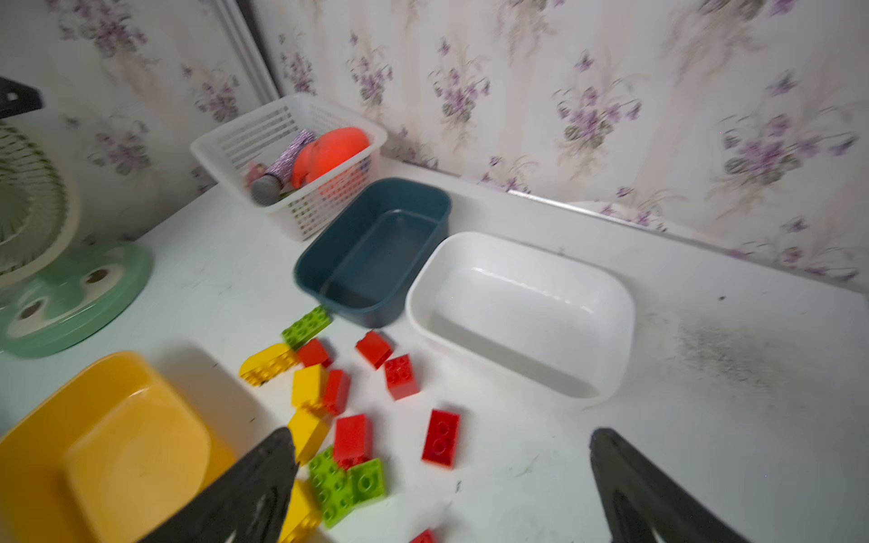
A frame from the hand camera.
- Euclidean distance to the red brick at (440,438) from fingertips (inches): 10.1
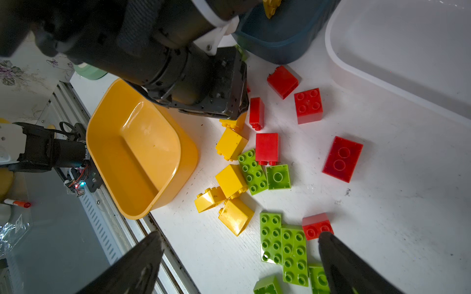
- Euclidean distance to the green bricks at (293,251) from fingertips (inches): 6.6
